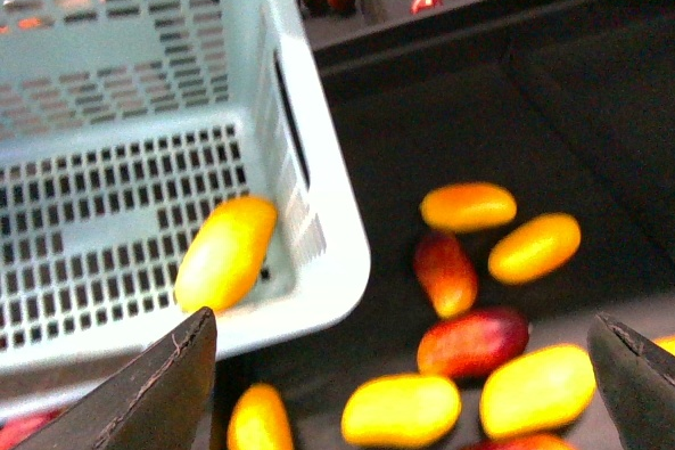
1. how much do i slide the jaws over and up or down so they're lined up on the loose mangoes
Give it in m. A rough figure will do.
0.02 metres to the right; 0.27 metres down.
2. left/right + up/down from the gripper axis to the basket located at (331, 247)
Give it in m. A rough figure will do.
0.03 metres to the left; 0.07 metres down.
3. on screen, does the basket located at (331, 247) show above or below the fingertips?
Above.
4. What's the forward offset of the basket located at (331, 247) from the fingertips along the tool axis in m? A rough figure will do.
0.14 metres.
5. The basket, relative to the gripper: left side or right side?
Left.
